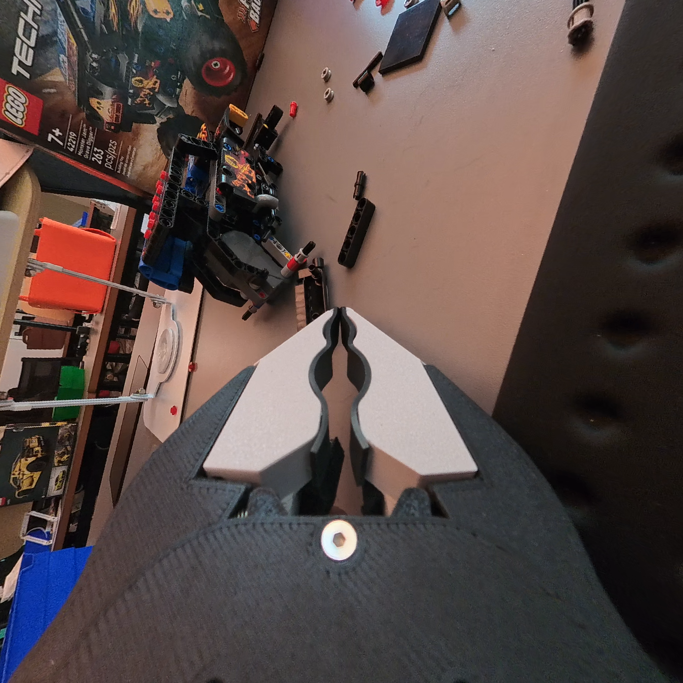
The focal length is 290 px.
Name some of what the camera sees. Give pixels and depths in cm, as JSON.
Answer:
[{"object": "table", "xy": [443, 185], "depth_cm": 13.7}, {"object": "black holed beam", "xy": [356, 233], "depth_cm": 16.3}, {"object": "flat black panel", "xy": [408, 37], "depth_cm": 16.4}, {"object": "short black pin", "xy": [359, 184], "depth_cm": 17.1}, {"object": "red pin", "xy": [293, 109], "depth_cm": 24.7}, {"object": "orange bin", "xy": [77, 250], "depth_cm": 138.2}]

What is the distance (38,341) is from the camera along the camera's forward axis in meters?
3.051

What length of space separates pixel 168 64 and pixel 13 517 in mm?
2245

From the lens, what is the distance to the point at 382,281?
0.154 m

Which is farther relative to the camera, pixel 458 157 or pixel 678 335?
pixel 458 157

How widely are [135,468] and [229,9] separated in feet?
1.937

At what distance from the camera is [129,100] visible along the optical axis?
27.9 centimetres

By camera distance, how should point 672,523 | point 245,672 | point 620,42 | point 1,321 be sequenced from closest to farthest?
point 245,672
point 672,523
point 620,42
point 1,321

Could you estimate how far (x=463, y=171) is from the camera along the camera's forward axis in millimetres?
130

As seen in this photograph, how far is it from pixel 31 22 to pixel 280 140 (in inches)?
8.16

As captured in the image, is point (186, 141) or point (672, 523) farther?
point (186, 141)

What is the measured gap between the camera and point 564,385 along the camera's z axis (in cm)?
7.8

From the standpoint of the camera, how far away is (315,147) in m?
0.221

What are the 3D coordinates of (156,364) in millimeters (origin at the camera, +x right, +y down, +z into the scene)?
(-273, 34, 423)

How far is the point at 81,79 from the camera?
256 mm

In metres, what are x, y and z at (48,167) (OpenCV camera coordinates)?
(-0.907, -0.541, 0.888)

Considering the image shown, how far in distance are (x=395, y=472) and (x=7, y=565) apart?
2.715m

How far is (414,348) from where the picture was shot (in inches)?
5.28
